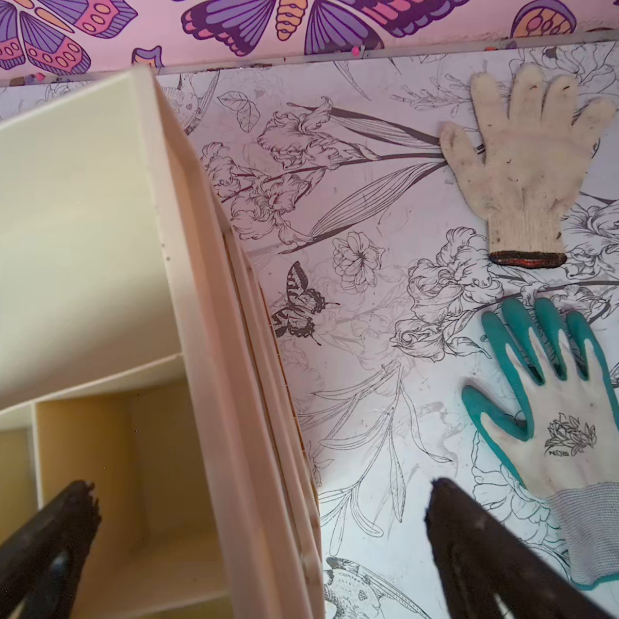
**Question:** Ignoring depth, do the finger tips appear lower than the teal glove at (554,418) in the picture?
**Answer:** Yes

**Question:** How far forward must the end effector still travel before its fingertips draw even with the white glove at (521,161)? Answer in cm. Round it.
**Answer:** 33 centimeters

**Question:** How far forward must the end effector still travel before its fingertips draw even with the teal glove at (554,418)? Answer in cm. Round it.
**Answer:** 17 centimeters

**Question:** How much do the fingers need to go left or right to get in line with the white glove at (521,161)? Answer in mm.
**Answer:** Right by 275 millimeters

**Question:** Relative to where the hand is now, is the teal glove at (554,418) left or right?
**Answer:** Right

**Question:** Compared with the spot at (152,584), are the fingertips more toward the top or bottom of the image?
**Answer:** Top

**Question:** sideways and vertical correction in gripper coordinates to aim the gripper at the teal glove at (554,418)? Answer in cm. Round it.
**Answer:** Right by 26 centimeters, down by 13 centimeters

